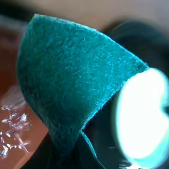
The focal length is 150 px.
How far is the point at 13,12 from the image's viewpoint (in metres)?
0.174

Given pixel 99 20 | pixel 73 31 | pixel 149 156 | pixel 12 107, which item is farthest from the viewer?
pixel 149 156

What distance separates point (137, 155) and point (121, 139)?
0.065 m

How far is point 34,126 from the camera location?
18.2cm

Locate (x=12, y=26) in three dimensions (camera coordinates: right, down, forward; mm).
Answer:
(-85, -69, 172)

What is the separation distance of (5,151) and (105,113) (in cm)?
16.6

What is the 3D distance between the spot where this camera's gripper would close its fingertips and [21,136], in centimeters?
10.2

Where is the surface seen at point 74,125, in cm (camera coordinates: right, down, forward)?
(-0.5, 2.0, 7.5)

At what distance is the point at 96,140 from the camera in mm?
248

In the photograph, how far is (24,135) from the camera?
173 mm

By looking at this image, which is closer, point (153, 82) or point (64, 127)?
point (64, 127)

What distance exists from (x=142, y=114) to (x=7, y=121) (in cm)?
26.9

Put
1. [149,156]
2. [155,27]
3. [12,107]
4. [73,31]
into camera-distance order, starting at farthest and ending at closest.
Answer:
1. [155,27]
2. [149,156]
3. [12,107]
4. [73,31]

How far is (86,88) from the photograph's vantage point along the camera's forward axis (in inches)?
2.92

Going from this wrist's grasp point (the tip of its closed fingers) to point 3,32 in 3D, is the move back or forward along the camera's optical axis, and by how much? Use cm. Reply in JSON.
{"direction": "forward", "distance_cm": 7.0}

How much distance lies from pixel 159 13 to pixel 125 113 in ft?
0.982

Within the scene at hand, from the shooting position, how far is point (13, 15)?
0.569ft

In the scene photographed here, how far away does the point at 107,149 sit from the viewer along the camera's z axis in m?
0.263

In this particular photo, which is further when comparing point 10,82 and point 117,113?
point 117,113

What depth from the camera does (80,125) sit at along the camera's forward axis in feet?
0.250

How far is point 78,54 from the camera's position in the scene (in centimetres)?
7.2

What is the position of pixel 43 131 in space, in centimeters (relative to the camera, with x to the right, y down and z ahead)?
(-5.2, 6.0, 18.8)

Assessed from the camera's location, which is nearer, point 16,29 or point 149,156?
point 16,29

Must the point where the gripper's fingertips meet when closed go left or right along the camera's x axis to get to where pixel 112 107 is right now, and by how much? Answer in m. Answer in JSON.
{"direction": "right", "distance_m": 0.062}

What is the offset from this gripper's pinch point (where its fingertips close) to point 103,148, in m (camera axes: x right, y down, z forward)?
(0.045, 0.071, 0.164)
